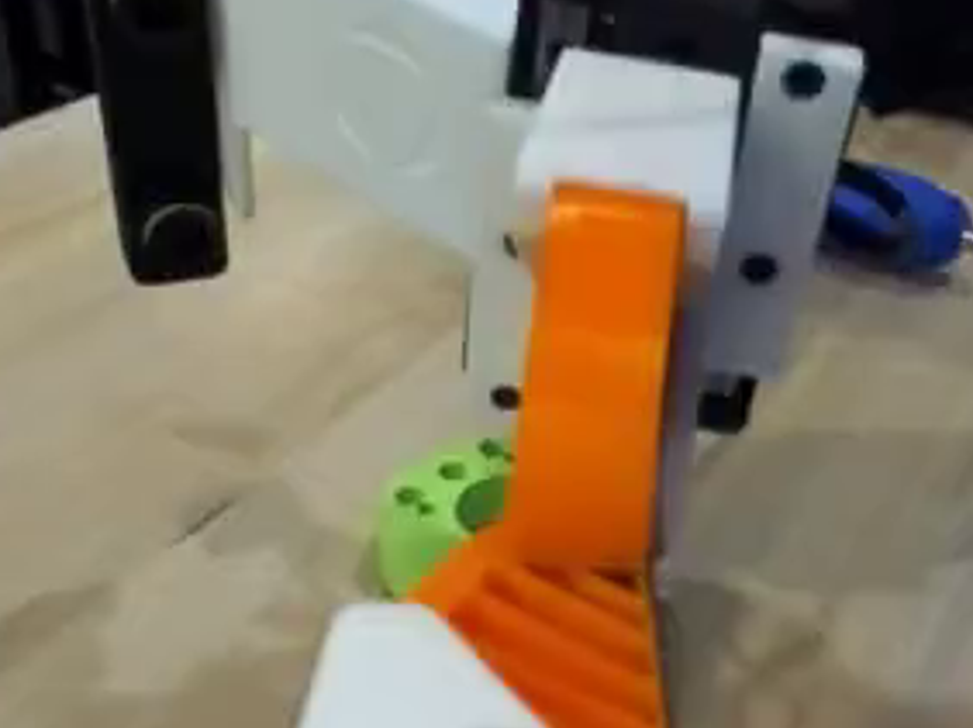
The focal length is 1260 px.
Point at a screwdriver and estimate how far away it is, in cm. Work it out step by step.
Position in the image: (898, 222)
Edge pixels: (892, 271), (924, 176)
Span in pixels = √((924 − 892)² + (271 − 176)²) = 100 px
True span ≈ 4.6 cm
Distance from the camera = focal length × true span / span in pixels = 1260 × 4.6 / 100 = 58.0 cm
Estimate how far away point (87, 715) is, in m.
0.358
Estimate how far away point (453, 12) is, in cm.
25.1
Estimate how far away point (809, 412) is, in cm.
51.4
